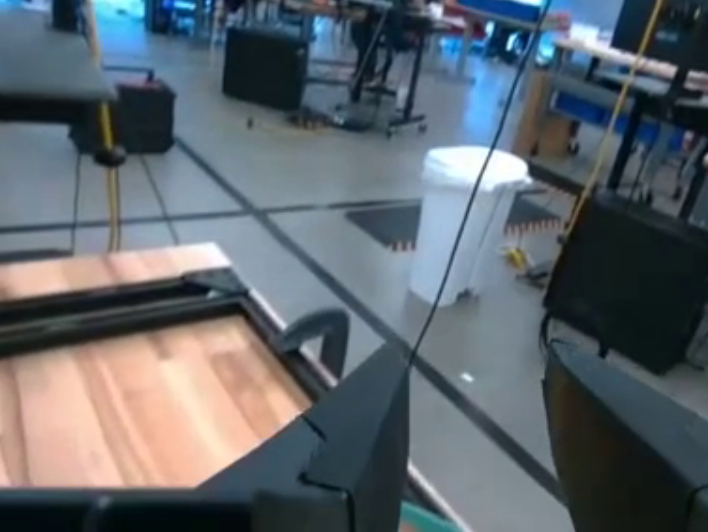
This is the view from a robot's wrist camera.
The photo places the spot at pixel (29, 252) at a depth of 8 ft.
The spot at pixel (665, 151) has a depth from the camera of 12 ft.
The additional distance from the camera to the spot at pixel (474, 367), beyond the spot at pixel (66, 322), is 5 ft.
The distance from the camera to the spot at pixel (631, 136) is 10 ft.
